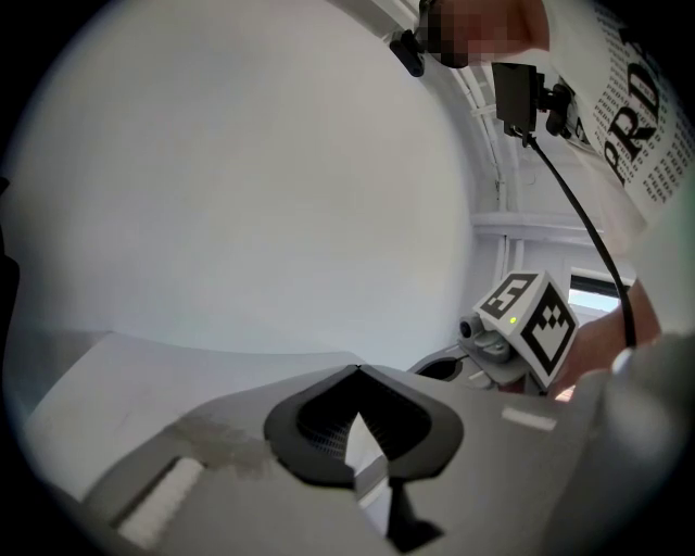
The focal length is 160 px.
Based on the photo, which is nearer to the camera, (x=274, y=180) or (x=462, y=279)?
(x=274, y=180)

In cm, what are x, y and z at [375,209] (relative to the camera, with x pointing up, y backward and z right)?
(28.6, -64.1, 10.1)

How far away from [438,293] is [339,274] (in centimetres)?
85.7

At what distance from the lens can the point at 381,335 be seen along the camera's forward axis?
788 millimetres

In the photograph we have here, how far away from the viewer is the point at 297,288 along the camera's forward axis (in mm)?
502

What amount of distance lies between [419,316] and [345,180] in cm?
87.7

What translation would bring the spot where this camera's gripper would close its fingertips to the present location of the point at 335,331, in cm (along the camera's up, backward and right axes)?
(-15.4, -50.5, -6.8)

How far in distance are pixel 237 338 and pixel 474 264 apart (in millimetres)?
2152

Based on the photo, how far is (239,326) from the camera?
410 mm

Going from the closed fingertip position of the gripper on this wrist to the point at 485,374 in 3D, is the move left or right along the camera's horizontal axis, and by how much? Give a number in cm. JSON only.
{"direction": "right", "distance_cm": 11.1}

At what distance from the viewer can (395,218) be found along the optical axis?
2.370 feet

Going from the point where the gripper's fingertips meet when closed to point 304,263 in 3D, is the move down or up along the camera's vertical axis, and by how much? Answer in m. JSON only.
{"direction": "up", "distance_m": 0.101}

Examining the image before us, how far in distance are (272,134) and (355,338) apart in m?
0.80

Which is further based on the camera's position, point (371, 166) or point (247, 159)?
point (371, 166)

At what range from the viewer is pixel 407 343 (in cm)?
96.2

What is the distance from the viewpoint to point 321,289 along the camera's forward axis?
1.825ft

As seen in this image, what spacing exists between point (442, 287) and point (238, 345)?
1.26 metres

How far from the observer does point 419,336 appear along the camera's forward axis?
3.413 ft

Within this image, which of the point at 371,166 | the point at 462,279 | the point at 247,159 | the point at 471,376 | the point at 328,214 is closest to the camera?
the point at 471,376

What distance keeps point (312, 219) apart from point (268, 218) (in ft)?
0.44

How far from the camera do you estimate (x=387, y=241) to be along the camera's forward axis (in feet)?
2.32

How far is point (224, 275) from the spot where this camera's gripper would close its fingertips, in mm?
434

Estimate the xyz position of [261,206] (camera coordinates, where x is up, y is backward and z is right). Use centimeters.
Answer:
(19.8, -40.0, -24.7)

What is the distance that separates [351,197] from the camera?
0.56m

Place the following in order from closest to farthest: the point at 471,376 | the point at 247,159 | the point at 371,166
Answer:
the point at 471,376 < the point at 247,159 < the point at 371,166

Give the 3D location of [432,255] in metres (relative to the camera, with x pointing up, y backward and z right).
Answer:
(0.144, -0.975, 0.522)

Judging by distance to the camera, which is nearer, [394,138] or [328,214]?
[328,214]
